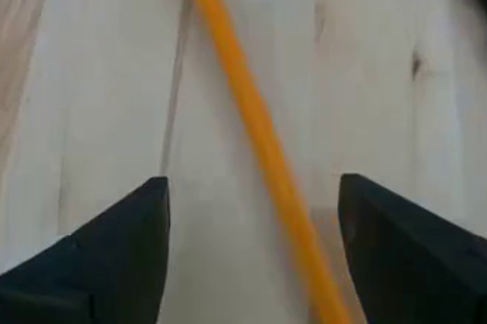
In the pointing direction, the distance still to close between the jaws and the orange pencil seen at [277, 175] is 0.027 metres.
